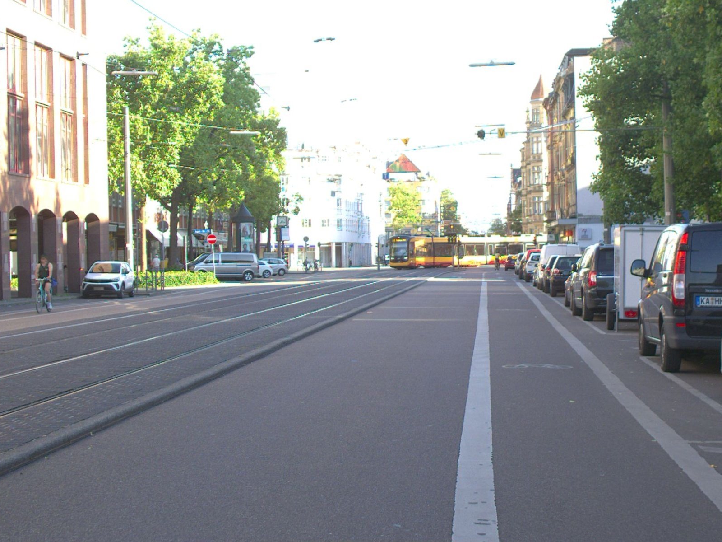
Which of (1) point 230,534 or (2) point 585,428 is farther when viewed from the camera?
(2) point 585,428

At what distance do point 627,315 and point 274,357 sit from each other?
431 inches

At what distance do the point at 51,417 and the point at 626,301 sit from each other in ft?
61.4

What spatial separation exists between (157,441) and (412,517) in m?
3.91

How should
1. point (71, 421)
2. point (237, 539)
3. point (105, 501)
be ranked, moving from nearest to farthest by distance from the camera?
1. point (237, 539)
2. point (105, 501)
3. point (71, 421)

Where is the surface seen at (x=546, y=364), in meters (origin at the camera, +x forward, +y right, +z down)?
(20.29, 2.43, 1.22)

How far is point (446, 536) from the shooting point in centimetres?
827

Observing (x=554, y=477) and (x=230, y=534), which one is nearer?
(x=230, y=534)

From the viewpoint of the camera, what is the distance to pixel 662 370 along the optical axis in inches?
752

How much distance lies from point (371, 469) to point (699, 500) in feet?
8.01

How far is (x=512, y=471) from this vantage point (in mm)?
10703

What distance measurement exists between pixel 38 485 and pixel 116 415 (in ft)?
11.5

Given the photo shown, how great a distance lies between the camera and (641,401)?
50.4 feet

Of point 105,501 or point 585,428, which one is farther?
point 585,428

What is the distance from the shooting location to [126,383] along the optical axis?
1696 centimetres

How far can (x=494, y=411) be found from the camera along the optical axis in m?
14.5

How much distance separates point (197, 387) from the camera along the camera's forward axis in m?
16.4

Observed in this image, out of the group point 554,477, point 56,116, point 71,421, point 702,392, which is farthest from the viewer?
point 56,116

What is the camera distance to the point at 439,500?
942 centimetres

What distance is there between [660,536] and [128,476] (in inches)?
151

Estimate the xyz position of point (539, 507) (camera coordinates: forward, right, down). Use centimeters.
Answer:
(913, 105, 139)

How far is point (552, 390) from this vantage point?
54.4 ft

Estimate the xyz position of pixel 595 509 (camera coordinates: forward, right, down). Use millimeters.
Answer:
(9113, 1383, 1395)
